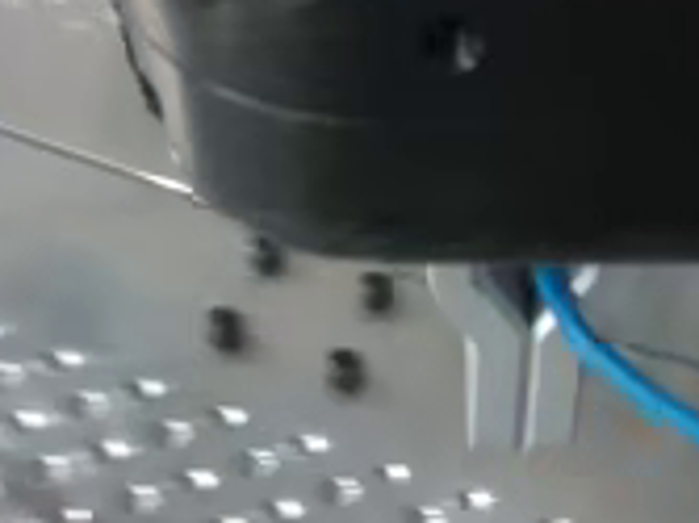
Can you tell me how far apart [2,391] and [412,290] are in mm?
108

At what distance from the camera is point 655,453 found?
0.310 meters

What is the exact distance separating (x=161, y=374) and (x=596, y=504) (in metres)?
0.108

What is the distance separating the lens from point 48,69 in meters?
0.380

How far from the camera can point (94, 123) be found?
366 millimetres

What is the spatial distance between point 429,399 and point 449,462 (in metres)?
0.020

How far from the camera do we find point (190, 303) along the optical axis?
321mm

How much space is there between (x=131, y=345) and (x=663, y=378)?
5.39 inches

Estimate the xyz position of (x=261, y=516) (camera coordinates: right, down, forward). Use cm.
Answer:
(-1.9, 5.6, 27.7)

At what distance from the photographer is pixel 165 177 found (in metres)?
0.354

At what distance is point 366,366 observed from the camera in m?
0.315

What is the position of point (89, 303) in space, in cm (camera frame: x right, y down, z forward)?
(-6.3, 1.0, 31.6)

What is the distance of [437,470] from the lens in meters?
0.294

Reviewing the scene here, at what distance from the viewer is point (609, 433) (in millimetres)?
312

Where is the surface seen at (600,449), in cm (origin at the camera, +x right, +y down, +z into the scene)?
(6.2, 4.6, 30.7)

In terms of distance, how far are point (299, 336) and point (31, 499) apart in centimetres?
7.8

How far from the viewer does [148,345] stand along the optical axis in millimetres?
309
